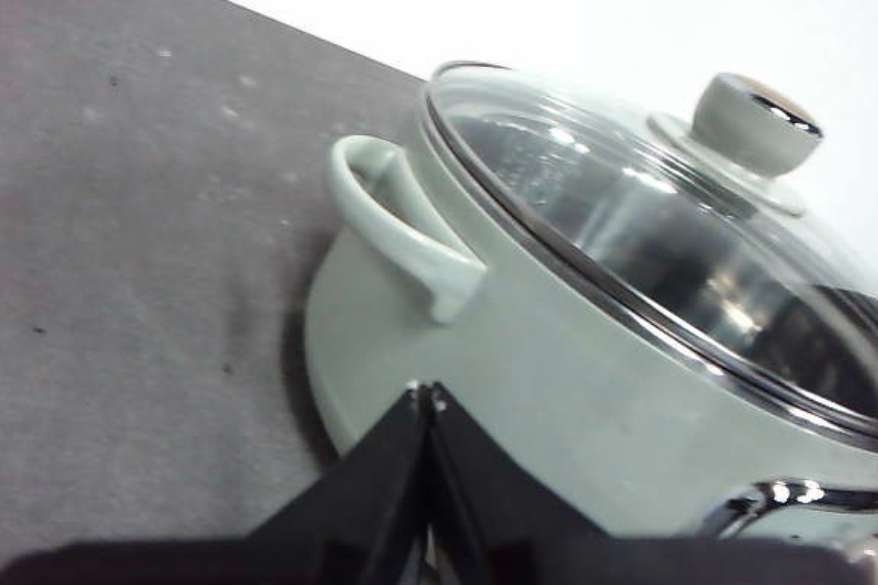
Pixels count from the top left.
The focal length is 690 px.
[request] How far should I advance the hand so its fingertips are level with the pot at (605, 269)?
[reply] The pot at (605, 269) is 0.062 m ahead.
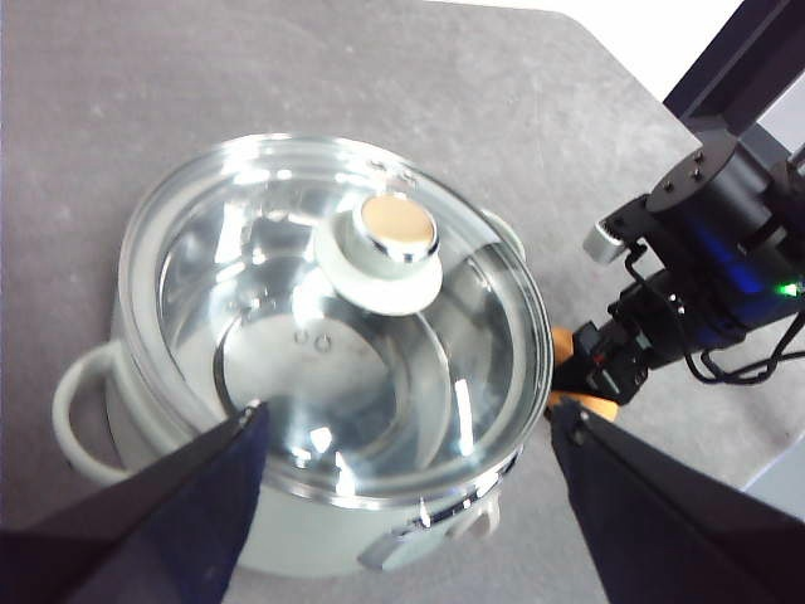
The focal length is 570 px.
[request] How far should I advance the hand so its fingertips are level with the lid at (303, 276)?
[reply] The lid at (303, 276) is 0.284 m ahead.
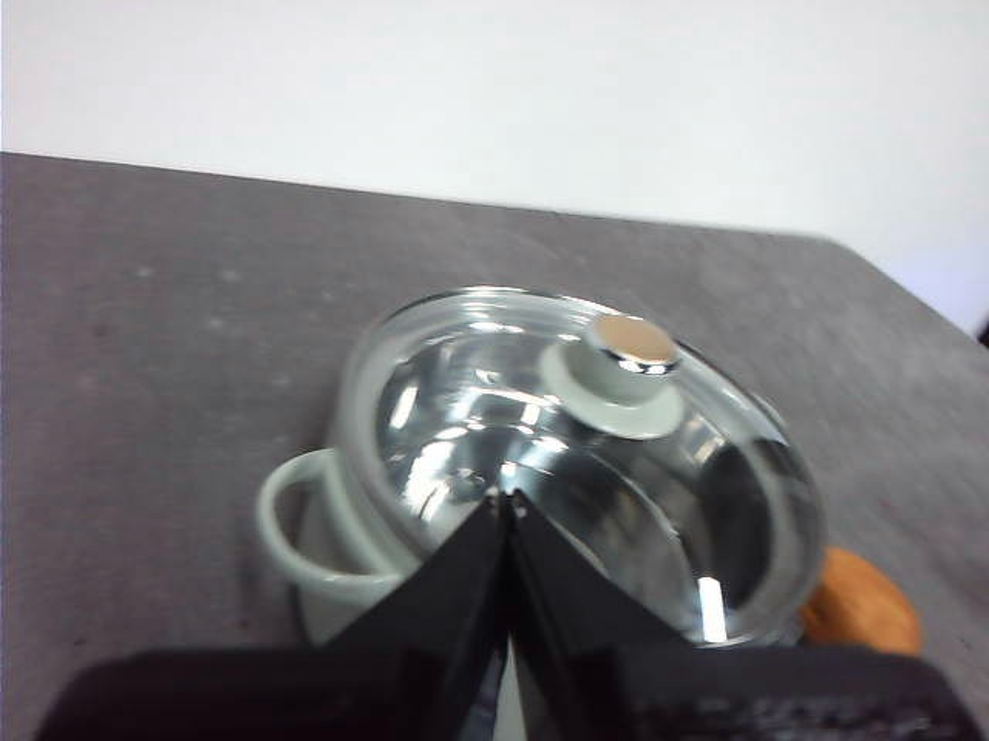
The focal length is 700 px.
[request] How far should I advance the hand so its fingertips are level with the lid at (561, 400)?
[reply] The lid at (561, 400) is 0.167 m ahead.
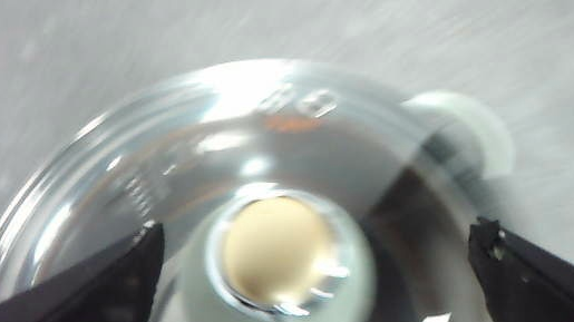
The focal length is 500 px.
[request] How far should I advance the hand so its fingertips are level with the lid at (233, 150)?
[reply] The lid at (233, 150) is 0.158 m ahead.
